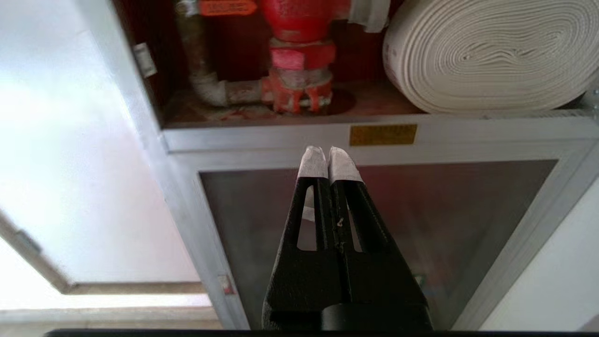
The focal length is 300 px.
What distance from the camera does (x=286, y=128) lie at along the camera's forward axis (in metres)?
0.424

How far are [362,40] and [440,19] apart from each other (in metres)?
0.150

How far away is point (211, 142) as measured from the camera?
17.29 inches

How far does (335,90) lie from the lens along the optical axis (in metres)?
0.523

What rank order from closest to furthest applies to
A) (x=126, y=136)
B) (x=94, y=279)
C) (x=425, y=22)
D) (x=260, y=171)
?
(x=425, y=22) → (x=260, y=171) → (x=126, y=136) → (x=94, y=279)

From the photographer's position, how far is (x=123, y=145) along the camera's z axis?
2.337ft

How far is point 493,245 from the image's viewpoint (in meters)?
0.602

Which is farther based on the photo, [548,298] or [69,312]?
[69,312]

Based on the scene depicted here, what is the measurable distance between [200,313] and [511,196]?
3.705ft

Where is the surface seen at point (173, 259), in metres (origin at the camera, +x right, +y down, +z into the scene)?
(-0.427, 0.300, 1.013)

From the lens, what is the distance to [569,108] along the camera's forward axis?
1.417 feet

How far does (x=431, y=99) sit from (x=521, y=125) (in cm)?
12.9

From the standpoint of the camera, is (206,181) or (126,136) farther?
(126,136)

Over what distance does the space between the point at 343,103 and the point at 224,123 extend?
0.188 m

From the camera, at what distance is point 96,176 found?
2.534ft

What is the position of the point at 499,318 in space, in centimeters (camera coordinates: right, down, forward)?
(50.3, 37.4, 74.9)

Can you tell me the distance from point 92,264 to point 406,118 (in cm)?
113.2

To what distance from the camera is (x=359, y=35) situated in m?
0.495

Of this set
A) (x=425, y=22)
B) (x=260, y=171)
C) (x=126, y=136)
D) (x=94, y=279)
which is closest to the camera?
(x=425, y=22)

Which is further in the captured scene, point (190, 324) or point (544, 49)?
point (190, 324)

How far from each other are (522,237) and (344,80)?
0.456 m

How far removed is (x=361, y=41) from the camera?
50.1cm

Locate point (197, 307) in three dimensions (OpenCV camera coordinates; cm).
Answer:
(-39.9, 53.2, 116.6)
